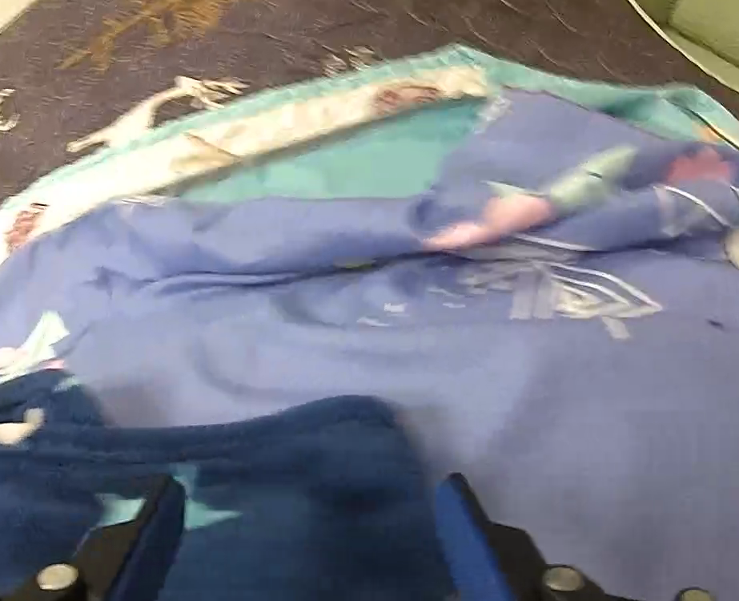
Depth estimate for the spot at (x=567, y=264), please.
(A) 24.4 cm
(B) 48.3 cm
A
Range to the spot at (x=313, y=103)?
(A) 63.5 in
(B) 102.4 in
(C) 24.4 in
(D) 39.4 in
C
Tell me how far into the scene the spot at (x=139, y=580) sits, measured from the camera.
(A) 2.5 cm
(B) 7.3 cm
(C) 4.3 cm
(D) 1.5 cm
B
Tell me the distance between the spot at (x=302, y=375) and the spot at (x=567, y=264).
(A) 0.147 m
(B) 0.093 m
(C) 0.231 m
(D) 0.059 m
A
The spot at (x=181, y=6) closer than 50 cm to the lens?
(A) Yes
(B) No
B
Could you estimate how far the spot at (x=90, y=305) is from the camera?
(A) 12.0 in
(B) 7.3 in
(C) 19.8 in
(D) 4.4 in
C
